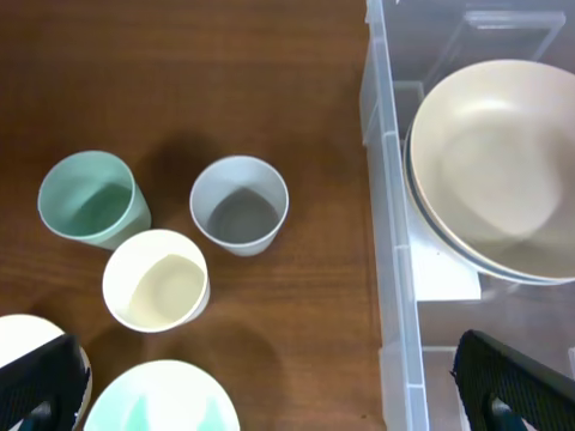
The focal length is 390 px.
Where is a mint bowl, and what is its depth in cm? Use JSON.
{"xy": [163, 399], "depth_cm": 33.6}
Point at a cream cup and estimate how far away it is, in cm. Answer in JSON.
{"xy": [156, 281], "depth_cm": 36.1}
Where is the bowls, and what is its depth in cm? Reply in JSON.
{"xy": [531, 169], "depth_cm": 37.7}
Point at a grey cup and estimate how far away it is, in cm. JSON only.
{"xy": [238, 207], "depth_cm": 38.6}
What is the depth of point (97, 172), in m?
0.345
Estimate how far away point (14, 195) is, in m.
0.401
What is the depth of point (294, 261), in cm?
37.7
